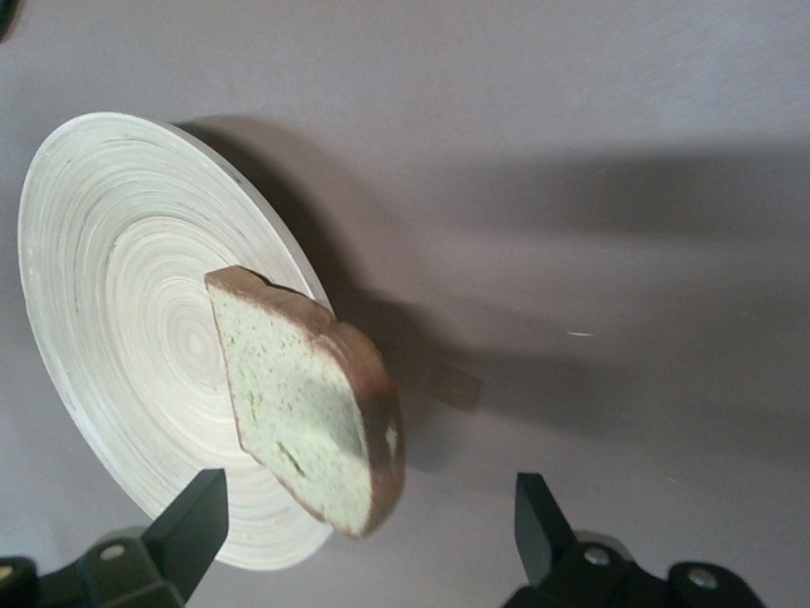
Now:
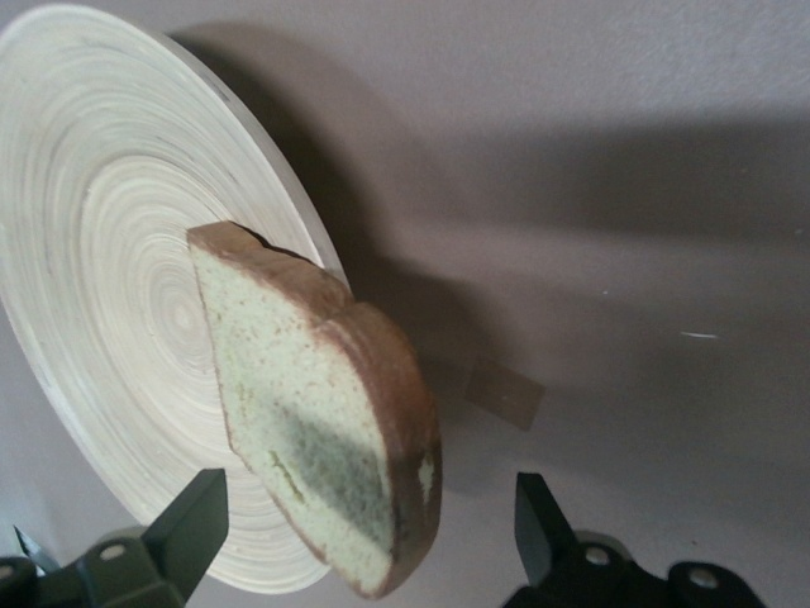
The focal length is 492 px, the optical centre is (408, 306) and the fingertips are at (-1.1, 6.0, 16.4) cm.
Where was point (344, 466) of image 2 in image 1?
[335, 439]
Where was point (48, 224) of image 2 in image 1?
[78, 272]
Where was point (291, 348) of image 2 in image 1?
[294, 358]
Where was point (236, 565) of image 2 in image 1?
[245, 550]
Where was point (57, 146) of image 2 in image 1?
[91, 209]
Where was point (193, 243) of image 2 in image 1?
[210, 284]
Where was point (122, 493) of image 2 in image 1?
[143, 501]
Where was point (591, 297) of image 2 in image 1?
[508, 310]
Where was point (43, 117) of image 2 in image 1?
[82, 188]
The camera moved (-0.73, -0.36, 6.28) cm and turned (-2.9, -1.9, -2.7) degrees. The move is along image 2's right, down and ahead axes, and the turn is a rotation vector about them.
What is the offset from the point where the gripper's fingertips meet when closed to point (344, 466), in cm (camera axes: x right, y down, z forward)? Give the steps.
Match in image 1: (335, 439)
Lens distortion: small
With the camera's turn undone = (335, 439) rotated by (2.9, 1.9, 2.7) degrees = (347, 409)
Shift in y = 409 - 466 = -57 px
Pixels from centre = 409 - 306 = 103 px
Depth = (focal length * move down - pixels from centre * move ahead) / shift = (492 * (-0.36) - 103 * 6.28) / (-57) = (-177.12 - 646.84) / (-57) = -823.96 / (-57) = 14.5 cm
Right of the camera = (x - centre x) * depth / focal length = (344 - 408) * 14.5 / 492 = -1.9 cm
Down from the camera = (y - centre y) * depth / focal length = (466 - 306) * 14.5 / 492 = 4.7 cm
From the fingertips = (right, down, depth) - fingertips = (-1.9, 4.7, 14.5) - (-1.1, 6.0, 16.4) = (-0.8, -1.3, -1.9) cm
If I closed now, would that point be between the fingertips? maybe
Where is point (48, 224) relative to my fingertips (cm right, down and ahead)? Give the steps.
Match in image 1: (78, 272)
Lens distortion: small
With the camera's turn undone = (78, 272) rotated by (2.9, 1.9, 2.7) degrees = (102, 233)
Shift in x = 102 - 48 = 54 px
Pixels from centre = 102 - 408 = -306 px
Depth = (focal length * move right - pixels from centre * move ahead) / shift = (492 * (-0.73) - (-306) * 6.28) / 54 = (-359.16 - (-1921.68)) / 54 = 1562.52 / 54 = 28.9 cm
Right of the camera: about -21.4 cm
Down from the camera: about -4.8 cm
From the fingertips = (right, down, depth) - fingertips = (-21.4, -4.8, 28.9) - (-1.1, 6.0, 16.4) = (-20.3, -10.8, 12.5) cm
If I closed now, would that point be between the fingertips? no
